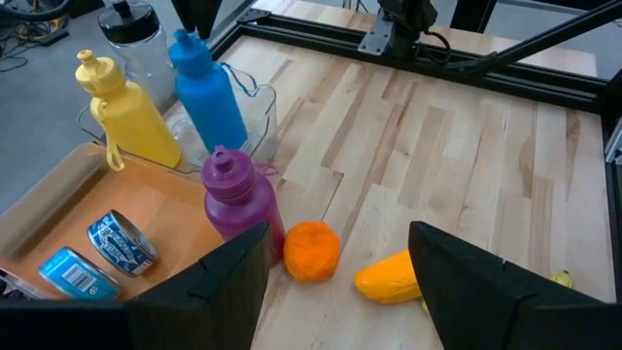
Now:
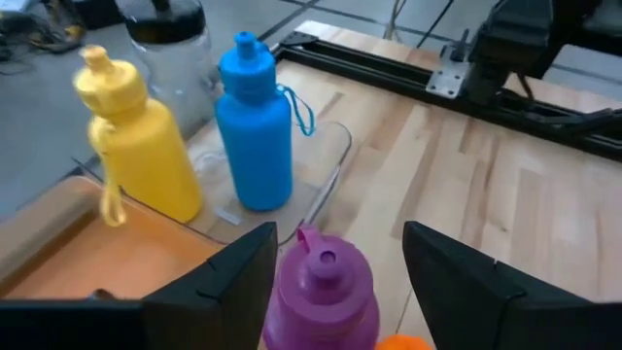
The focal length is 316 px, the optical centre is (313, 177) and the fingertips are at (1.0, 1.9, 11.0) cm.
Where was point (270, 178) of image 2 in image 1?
[224, 131]
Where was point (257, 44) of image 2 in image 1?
[193, 36]
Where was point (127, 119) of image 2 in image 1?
[114, 96]
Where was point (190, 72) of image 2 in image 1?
[155, 59]
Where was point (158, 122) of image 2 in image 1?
[137, 97]
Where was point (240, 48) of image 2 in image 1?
[180, 41]
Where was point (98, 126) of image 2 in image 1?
[96, 104]
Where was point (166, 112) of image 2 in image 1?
[141, 89]
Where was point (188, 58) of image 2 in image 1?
[151, 49]
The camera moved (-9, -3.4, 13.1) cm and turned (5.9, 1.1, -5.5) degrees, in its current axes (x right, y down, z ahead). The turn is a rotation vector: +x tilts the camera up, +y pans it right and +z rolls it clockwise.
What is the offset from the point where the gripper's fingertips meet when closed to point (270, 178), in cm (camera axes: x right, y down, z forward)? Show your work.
Match in image 1: (224, 131)
Lens distortion: small
Corrected for the turn = (224, 131) rotated by (-5.9, -1.1, 5.5) degrees = (222, 155)
Disparity in x = 222 - 270 = -48 px
Pixels from centre = 222 - 313 = -91 px
Depth = (focal length * move right - pixels from centre * move ahead) / disparity = (316 * (-9) - (-91) * 13.1) / (-48) = (-2844 - (-1192.1)) / (-48) = -1651.9 / (-48) = 34.4 cm
Right of the camera = (x - centre x) * depth / focal length = (270 - 313) * 34.4 / 316 = -4.7 cm
Down from the camera = (y - centre y) * depth / focal length = (178 - 177) * 34.4 / 316 = 0.1 cm
From the fingertips = (right, down, depth) - fingertips = (-4.7, 0.1, 34.4) - (1.0, 1.9, 11.0) = (-5.7, -1.8, 23.4) cm
Between the fingers? no
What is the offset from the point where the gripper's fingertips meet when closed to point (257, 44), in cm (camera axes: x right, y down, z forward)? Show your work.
Match in image 1: (193, 36)
Lens distortion: small
Corrected for the turn = (193, 36) rotated by (-5.9, -1.1, 5.5) degrees = (203, 62)
Disparity in x = 203 - 257 = -54 px
Pixels from centre = 203 - 313 = -110 px
Depth = (focal length * move right - pixels from centre * move ahead) / disparity = (316 * (-9) - (-110) * 13.1) / (-54) = (-2844 - (-1441)) / (-54) = -1403 / (-54) = 26.0 cm
Right of the camera = (x - centre x) * depth / focal length = (257 - 313) * 26.0 / 316 = -4.6 cm
Down from the camera = (y - centre y) * depth / focal length = (44 - 177) * 26.0 / 316 = -10.9 cm
From the fingertips = (right, down, depth) - fingertips = (-4.6, -10.9, 26.0) - (1.0, 1.9, 11.0) = (-5.6, -12.8, 15.0) cm
Between the fingers? no
